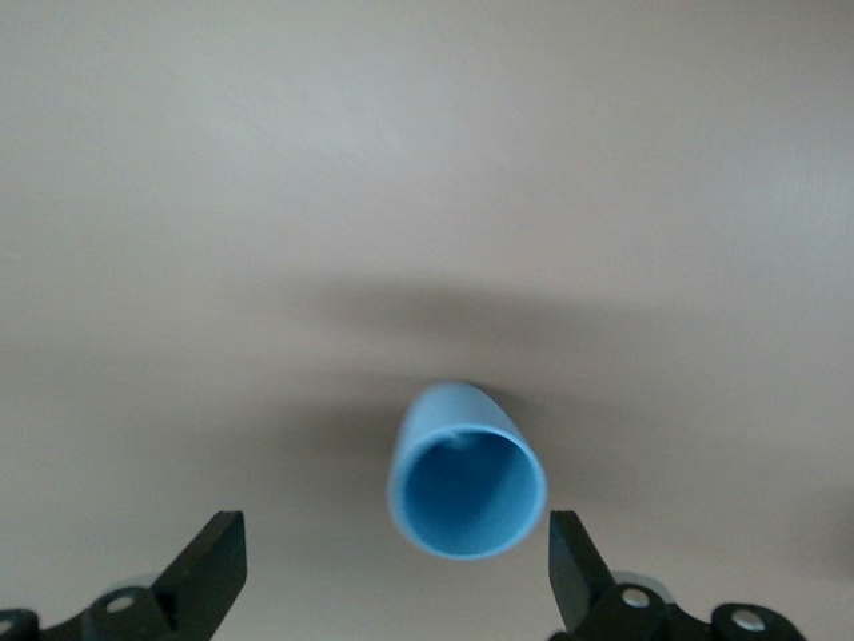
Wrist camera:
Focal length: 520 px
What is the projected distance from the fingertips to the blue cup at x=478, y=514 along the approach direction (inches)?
5.3 in
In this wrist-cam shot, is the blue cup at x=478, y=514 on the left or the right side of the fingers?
Right
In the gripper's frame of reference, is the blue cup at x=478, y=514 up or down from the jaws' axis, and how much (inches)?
Down: 2.4 in
